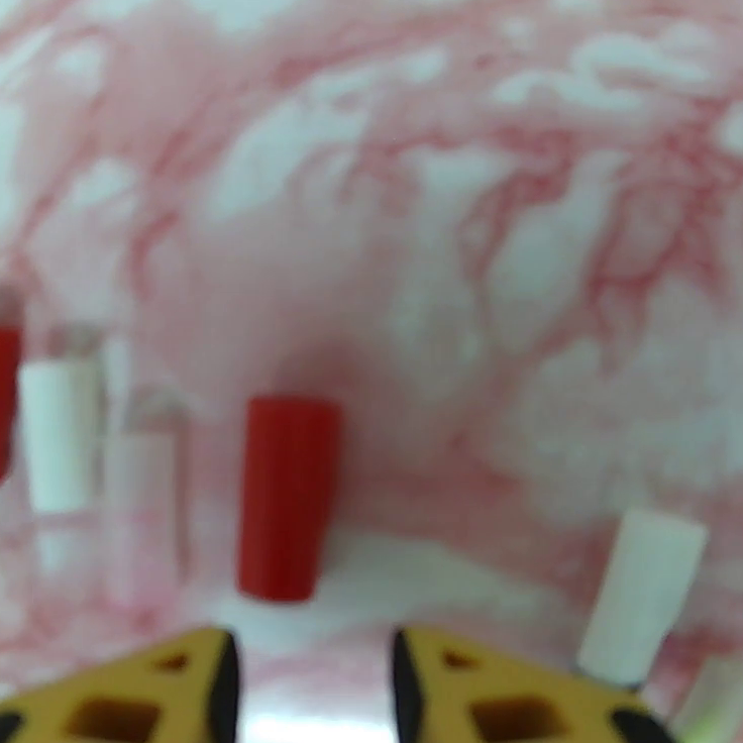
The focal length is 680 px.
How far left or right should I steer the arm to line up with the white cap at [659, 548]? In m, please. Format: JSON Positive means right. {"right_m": 0.057}
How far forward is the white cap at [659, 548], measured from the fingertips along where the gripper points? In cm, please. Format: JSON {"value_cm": 1.5}
